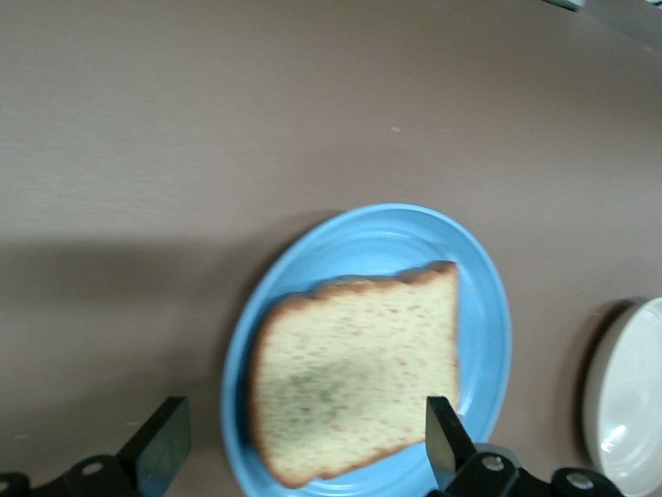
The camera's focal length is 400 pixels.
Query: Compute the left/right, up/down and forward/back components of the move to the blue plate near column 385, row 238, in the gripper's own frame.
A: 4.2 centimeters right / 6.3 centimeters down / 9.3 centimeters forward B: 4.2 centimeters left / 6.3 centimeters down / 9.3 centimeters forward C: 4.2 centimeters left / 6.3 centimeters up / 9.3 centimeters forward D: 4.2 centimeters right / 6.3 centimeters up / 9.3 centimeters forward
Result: D: 4.2 centimeters right / 6.3 centimeters up / 9.3 centimeters forward
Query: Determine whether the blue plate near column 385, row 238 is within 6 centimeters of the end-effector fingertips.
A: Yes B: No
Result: B: No
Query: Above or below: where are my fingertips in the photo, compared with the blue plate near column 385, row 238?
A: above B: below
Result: B: below
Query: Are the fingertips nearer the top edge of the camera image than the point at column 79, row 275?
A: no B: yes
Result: A: no
